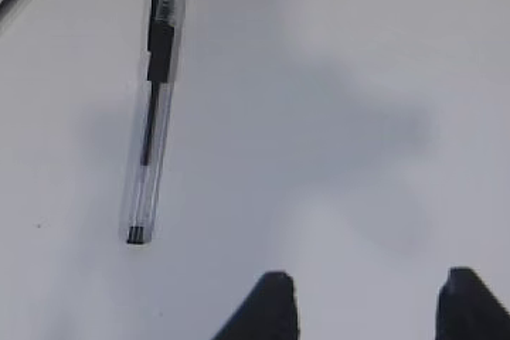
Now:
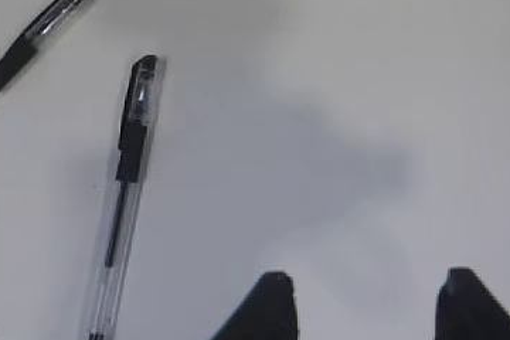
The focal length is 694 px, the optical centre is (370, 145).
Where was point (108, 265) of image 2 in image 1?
[144, 164]
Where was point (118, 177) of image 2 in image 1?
[148, 78]
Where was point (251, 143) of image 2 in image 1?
[278, 44]
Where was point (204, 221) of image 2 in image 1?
[235, 121]
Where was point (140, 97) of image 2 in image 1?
out of view
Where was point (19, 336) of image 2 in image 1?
[62, 231]
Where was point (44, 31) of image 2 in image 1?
out of view
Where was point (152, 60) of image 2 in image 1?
out of view
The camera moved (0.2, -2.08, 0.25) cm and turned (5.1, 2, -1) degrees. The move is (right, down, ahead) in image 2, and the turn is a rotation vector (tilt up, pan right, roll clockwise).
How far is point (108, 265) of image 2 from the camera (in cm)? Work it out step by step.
In image 1: (144, 164)
Lens distortion: small
Without the rotation = (144, 164) rotated by (-5.1, -2, 1) degrees = (115, 223)
Parallax in y = 223 − 265 = -42 px
Pixels from centre = 223 − 145 = 78 px
Depth = (focal length × move down − pixels from centre × move ahead) ÷ parallax = (694 × (-2.08) − 78 × 0.25) ÷ (-42) = (-1443.52 − 19.5) ÷ (-42) = -1463.02 ÷ (-42) = 34.8 cm
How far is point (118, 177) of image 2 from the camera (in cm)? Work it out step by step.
In image 1: (148, 78)
Lens distortion: small
Without the rotation = (148, 78) rotated by (-5.1, -2, 1) degrees = (123, 135)
Parallax in y = 135 − 177 = -42 px
Pixels from centre = 135 − 145 = -10 px
Depth = (focal length × move down − pixels from centre × move ahead) ÷ parallax = (694 × (-2.08) − (-10) × 0.25) ÷ (-42) = (-1443.52 − (-2.5)) ÷ (-42) = -1441.02 ÷ (-42) = 34.3 cm
